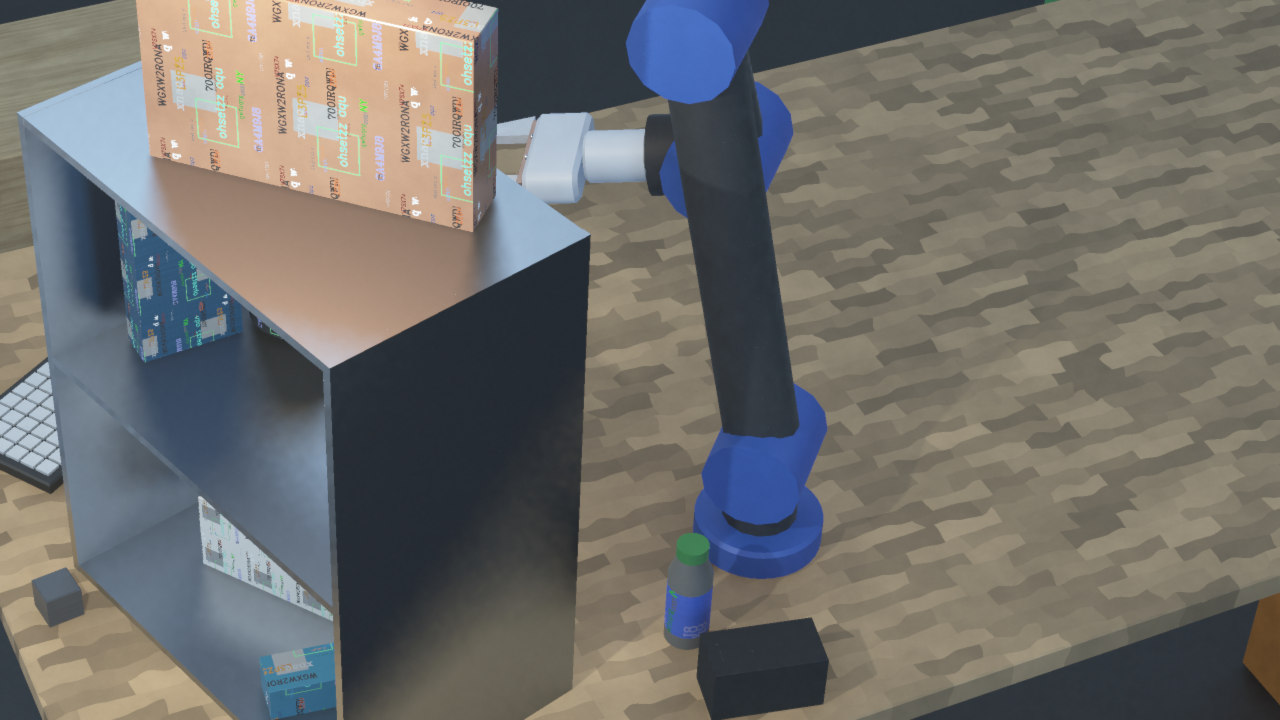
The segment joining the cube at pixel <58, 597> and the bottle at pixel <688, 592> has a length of 1.9 feet.
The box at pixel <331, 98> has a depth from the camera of 6.9 feet.
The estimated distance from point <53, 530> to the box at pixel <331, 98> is 2.3 feet.
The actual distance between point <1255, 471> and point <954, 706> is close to 3.0 feet.
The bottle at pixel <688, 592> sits 8.2 feet from the camera.
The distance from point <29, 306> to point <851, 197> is 3.0 feet.
